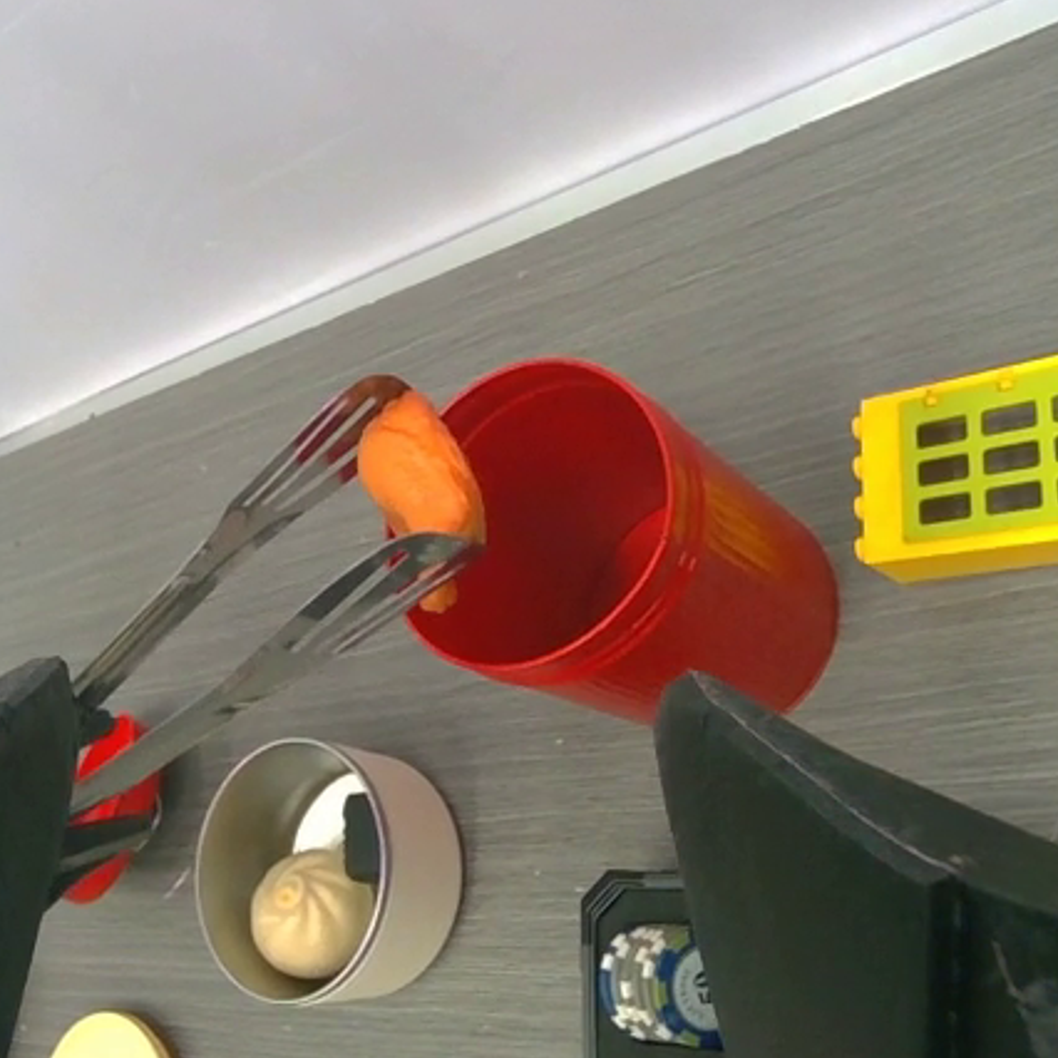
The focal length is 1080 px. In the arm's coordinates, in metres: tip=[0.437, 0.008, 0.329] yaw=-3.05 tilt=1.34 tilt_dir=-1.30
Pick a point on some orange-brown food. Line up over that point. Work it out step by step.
Orange-brown food: at (415, 470)
Spot straight below the gripper: (913, 887)
Offset right in the picture ≈ -0.046 m
Offset up in the picture ≈ 0.083 m
Picture right, in the arm's axes = (cos(yaw), sin(yaw)) = (cos(-3.05), sin(-3.05)) = (-0.996, -0.091)
Picture up, in the arm's axes = (-sin(yaw), cos(yaw)) = (0.091, -0.996)
Move = offset right × picture right + offset up × picture up = -0.046 × (-0.996, -0.091) + 0.083 × (0.091, -0.996) = (0.053, -0.078) m
Target = tip + move = (0.437, 0.008) + (0.053, -0.078) = (0.490, -0.070) m
Distance to move = √(0.053² + (-0.078)²) = 0.094 m
Lined up before moving (within 0.02 m)? 0.094 ≥ 0.02, so no
